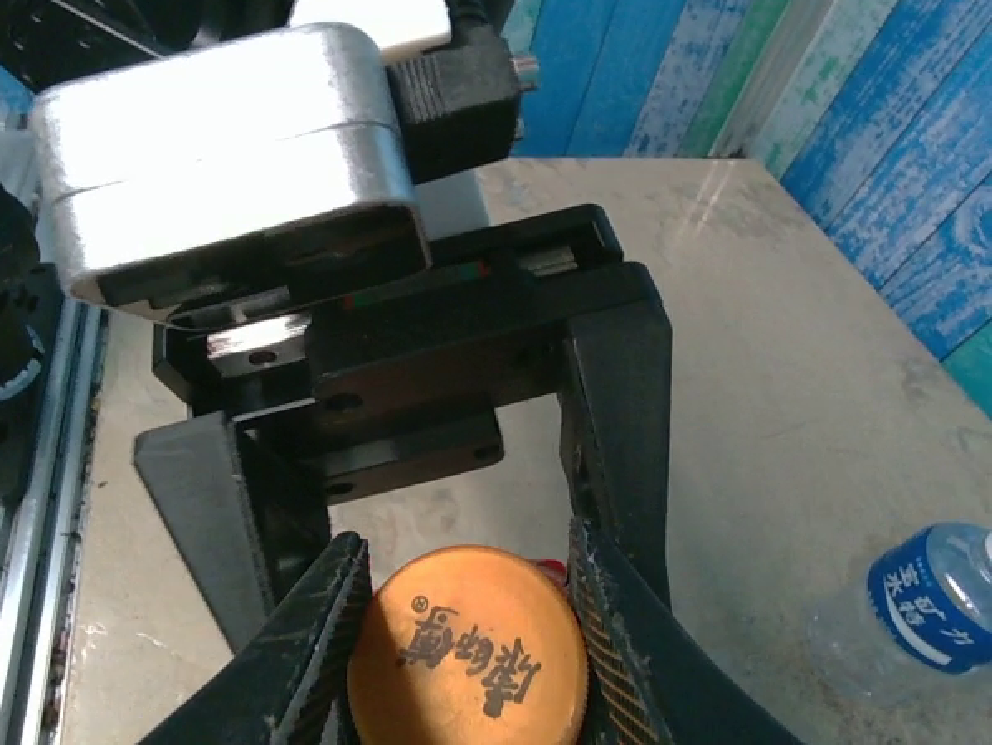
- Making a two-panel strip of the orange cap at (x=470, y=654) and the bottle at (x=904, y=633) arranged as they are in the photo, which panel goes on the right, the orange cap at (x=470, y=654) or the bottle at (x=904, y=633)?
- the bottle
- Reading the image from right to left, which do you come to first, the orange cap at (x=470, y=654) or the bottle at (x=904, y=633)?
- the bottle
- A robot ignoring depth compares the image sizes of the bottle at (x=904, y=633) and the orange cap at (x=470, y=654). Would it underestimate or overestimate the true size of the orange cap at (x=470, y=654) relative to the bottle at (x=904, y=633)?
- overestimate
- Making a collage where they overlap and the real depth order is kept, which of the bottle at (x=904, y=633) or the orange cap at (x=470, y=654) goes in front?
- the orange cap
